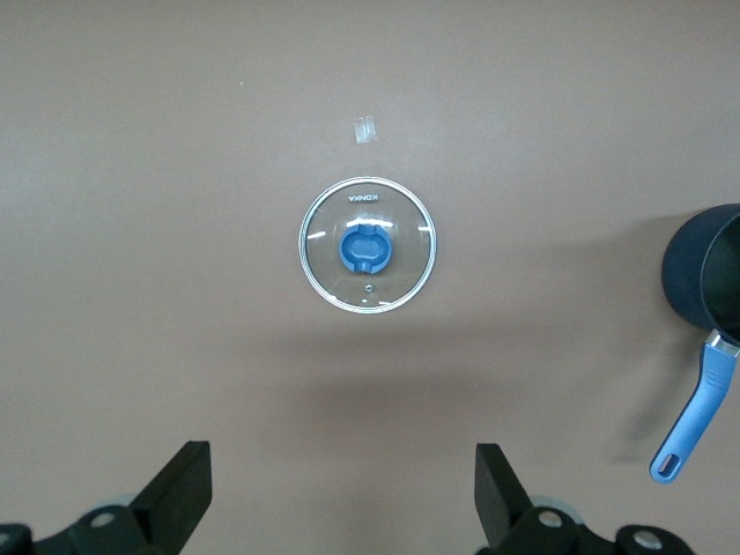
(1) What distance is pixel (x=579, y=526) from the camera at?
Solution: 0.103 meters
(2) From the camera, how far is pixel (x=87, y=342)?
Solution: 0.600 meters
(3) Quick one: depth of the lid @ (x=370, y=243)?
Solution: 0.529 meters
